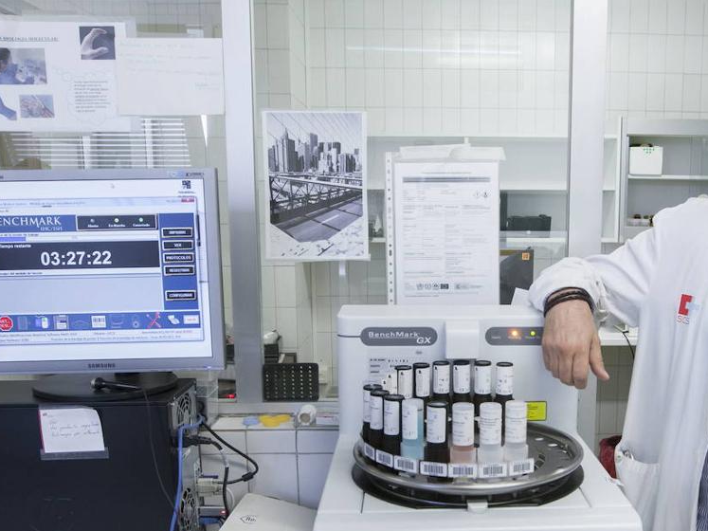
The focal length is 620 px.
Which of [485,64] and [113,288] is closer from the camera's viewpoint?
[113,288]

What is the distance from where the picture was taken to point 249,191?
1.49 m

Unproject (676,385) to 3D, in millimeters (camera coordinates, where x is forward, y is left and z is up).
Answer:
(1115, -619, -230)

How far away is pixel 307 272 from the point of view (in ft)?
6.49

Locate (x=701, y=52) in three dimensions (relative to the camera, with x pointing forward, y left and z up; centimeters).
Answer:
(433, -253, 156)

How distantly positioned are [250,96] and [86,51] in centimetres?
37

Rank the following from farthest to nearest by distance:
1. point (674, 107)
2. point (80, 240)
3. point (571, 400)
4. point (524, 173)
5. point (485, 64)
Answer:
point (674, 107) > point (485, 64) > point (524, 173) > point (80, 240) > point (571, 400)

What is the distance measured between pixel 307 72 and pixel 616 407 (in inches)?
84.4

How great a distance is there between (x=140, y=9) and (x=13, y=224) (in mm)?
625

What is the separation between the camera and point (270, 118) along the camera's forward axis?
153 centimetres

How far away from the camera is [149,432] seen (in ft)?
3.93

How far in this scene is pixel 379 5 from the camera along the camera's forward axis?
3489 mm

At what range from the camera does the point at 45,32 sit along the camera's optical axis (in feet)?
5.06

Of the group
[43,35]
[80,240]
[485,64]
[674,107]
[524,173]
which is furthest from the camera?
[674,107]

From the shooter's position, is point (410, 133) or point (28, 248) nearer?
point (28, 248)

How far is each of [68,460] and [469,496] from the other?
78 centimetres

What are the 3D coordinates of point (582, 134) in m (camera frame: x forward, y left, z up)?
(1.43, -0.54, 0.31)

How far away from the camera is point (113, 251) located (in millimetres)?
1272

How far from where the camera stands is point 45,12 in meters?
1.57

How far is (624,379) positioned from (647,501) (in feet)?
6.12

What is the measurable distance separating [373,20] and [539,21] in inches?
35.4

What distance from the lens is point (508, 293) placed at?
152 cm
